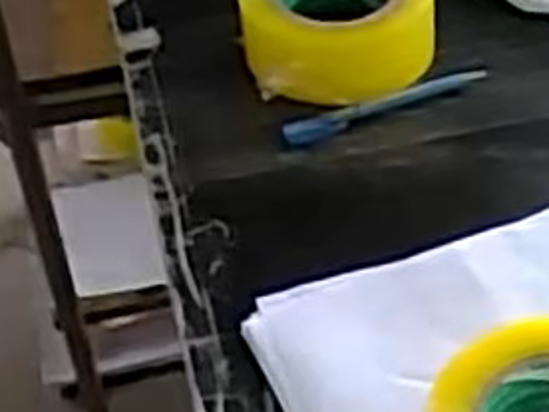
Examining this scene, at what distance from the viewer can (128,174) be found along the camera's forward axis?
177.4 centimetres

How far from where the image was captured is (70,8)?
148.2 cm

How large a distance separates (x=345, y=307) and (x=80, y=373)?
848 mm

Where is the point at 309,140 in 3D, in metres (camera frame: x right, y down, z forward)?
(0.022, -0.040, 0.801)

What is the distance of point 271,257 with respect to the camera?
0.74m

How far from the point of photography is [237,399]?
2.198 feet

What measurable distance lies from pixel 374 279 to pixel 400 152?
10.6cm

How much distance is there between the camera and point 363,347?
26.82 inches

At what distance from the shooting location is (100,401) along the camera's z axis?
1543mm

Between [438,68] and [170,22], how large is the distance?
0.673ft

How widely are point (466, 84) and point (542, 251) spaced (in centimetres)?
15.3

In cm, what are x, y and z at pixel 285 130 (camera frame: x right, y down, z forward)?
(0.7, -4.6, 80.7)

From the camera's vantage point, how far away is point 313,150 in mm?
796

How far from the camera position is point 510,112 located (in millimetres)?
803

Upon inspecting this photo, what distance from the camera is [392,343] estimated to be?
2.224ft

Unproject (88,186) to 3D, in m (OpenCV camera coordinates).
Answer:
(-0.242, -0.025, 1.792)
